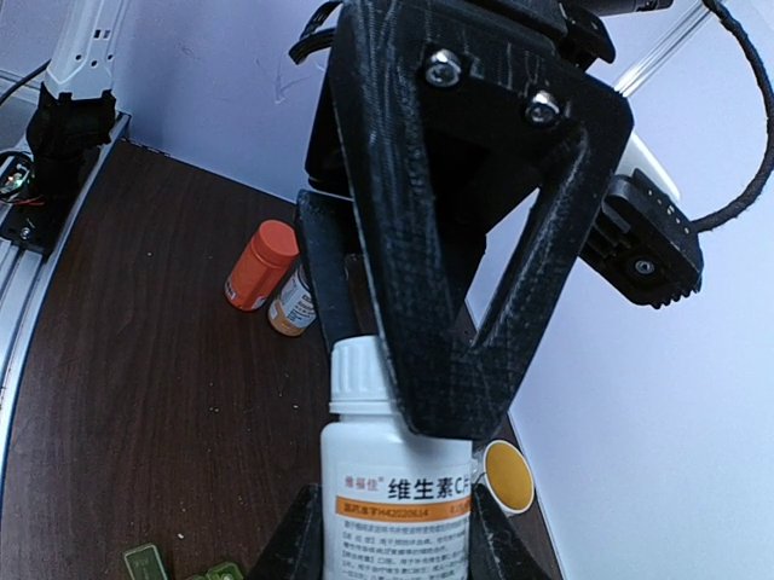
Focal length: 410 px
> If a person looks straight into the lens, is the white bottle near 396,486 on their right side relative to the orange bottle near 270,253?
no
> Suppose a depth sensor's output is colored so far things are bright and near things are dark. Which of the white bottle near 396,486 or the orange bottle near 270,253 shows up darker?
the white bottle
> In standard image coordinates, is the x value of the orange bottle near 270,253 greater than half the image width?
no
